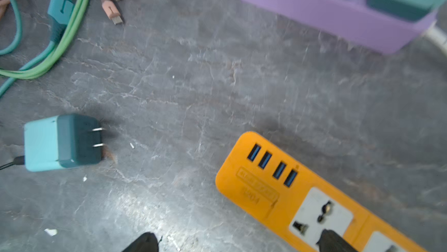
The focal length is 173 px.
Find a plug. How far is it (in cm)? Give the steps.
Position in the image: (63, 142)
Edges: (57, 115), (64, 168)
Size in the image = sqrt((64 - 57)**2 + (168 - 115)**2) = 53 px
Real size ~ 4.1 cm
Distance from the camera = focal length * real size / size in the image = 173 * 4.1 / 53 = 13.4 cm
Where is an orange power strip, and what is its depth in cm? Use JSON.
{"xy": [266, 180], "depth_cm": 12.4}
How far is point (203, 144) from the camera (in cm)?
15.9
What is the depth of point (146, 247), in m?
0.082
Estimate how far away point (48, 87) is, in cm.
17.0
